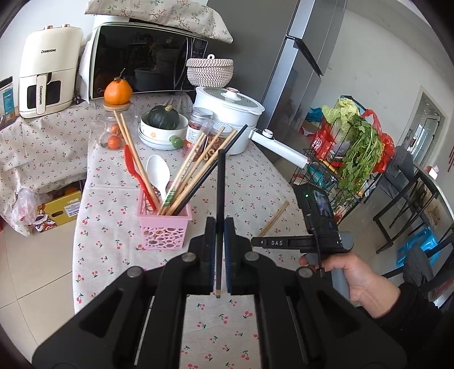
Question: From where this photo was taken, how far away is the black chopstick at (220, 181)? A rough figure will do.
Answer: 14 cm

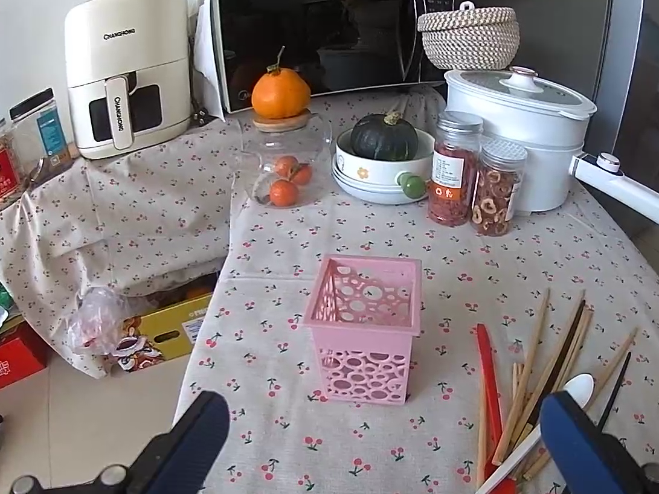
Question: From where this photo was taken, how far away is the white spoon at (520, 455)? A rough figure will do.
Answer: 25 cm

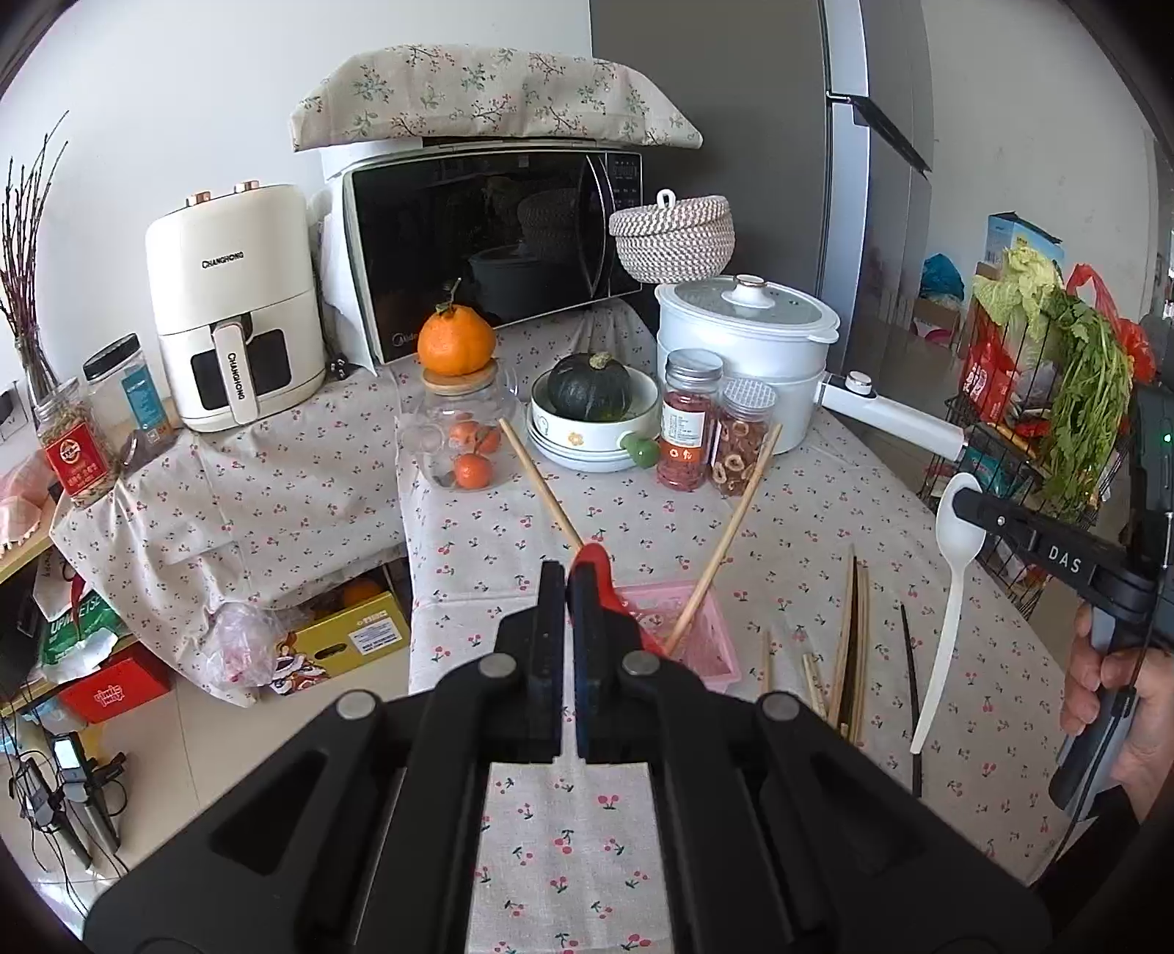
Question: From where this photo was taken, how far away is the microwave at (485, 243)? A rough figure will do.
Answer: 52 cm

